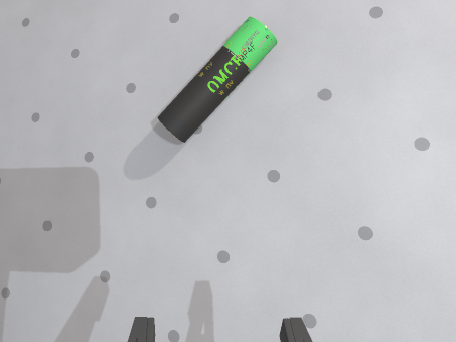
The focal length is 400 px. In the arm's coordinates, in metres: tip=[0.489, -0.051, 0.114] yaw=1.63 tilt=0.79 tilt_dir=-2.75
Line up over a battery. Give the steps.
Battery: at (217, 79)
Going straight down, the gripper lands at: (256, 276)
Error right in the image ≈ -0.013 m
Error up in the image ≈ 0.088 m
Image right, in the arm's axes = (cos(yaw), sin(yaw)) = (cos(1.63), sin(1.63)) = (-0.059, 0.998)
Image up, in the arm's axes = (-sin(yaw), cos(yaw)) = (-0.998, -0.059)
Move = error right × image right + error up × image up = -0.013 × (-0.059, 0.998) + 0.088 × (-0.998, -0.059) = (-0.087, -0.018) m
Goal = tip + move = (0.489, -0.051) + (-0.087, -0.018) = (0.402, -0.069) m
Length of the move = √((-0.087)² + (-0.018)²) = 0.089 m
Lined up to begin with (within 0.02 m)? 0.089 ≥ 0.02, so no
